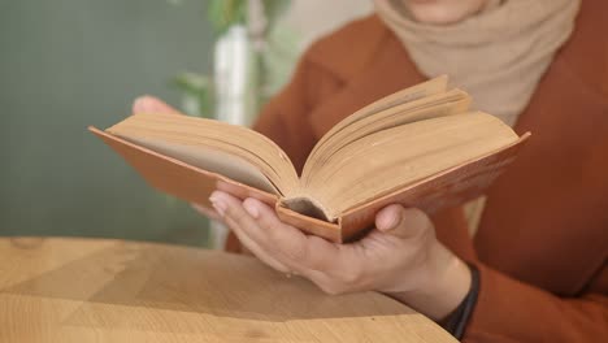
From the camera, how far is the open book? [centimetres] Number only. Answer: 61.1
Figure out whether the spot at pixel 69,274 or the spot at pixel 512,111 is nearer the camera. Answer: spot at pixel 69,274
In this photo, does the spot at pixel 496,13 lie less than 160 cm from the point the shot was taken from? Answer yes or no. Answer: Yes.
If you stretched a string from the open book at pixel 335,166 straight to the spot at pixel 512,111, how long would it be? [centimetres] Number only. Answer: 29.9
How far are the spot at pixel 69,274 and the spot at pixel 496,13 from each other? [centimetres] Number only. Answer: 40.1
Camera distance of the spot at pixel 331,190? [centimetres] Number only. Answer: 60.2
